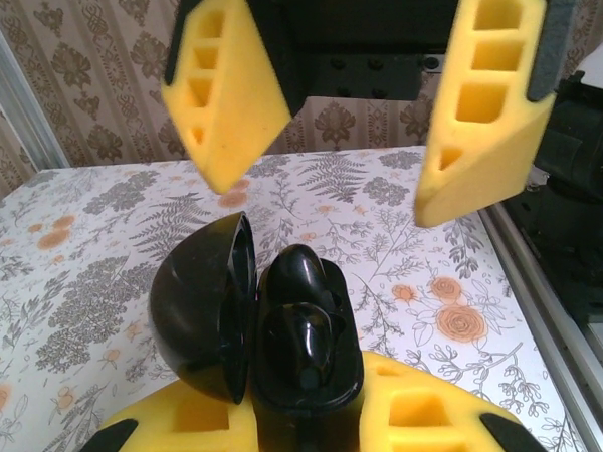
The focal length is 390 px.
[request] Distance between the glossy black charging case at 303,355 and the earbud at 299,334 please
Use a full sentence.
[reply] As the crow flies, the glossy black charging case at 303,355 to the earbud at 299,334 is 0.3 centimeters.
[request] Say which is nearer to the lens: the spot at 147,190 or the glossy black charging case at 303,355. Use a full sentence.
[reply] In the comparison between the spot at 147,190 and the glossy black charging case at 303,355, the closer to the camera is the glossy black charging case at 303,355.
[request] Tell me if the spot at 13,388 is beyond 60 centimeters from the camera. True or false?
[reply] False
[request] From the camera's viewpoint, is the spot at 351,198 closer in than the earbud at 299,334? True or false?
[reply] False
